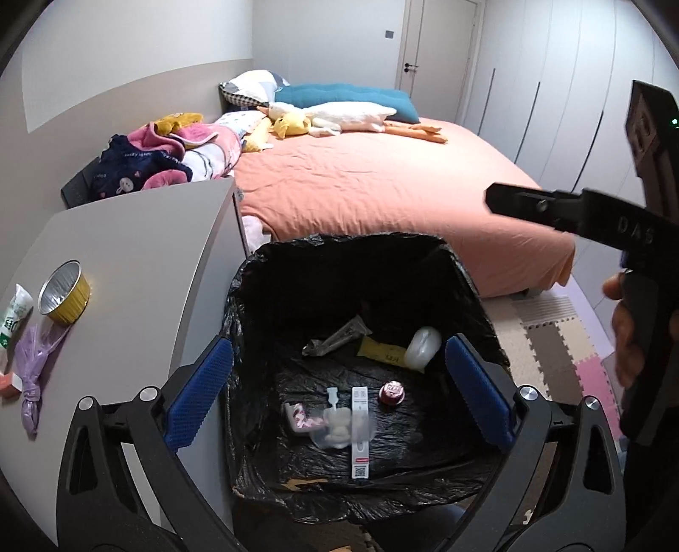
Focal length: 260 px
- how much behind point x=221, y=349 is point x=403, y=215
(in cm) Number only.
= 76.5
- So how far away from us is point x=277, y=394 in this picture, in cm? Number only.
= 43.0
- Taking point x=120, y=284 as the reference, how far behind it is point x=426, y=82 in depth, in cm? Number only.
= 213.0
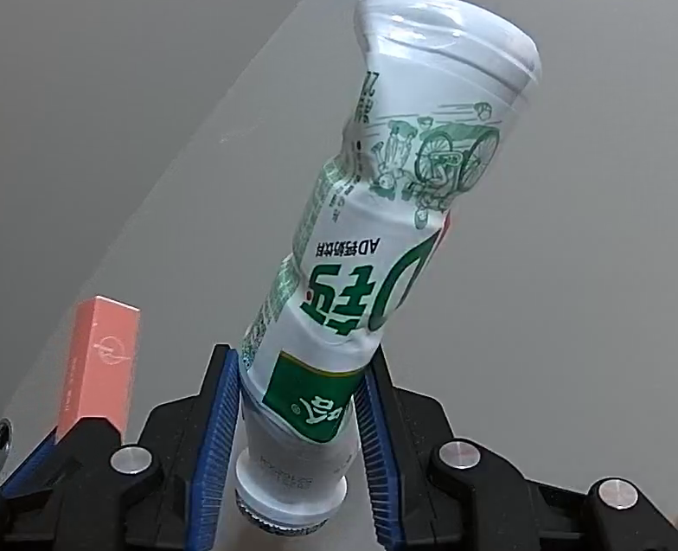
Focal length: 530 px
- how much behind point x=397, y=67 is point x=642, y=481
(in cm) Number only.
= 9.0
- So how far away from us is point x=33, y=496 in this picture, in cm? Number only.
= 7.1
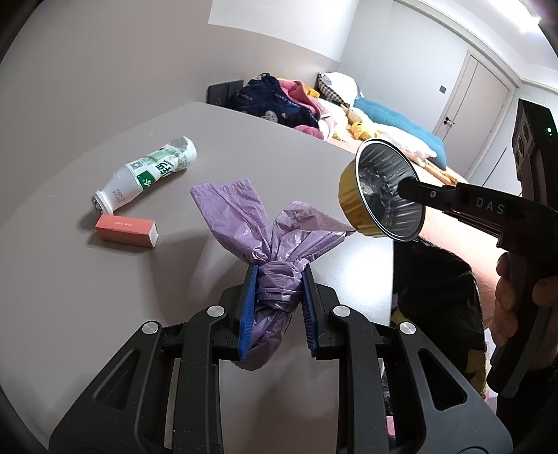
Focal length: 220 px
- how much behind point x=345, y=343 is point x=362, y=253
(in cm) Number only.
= 17.5
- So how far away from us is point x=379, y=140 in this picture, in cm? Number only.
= 15.3
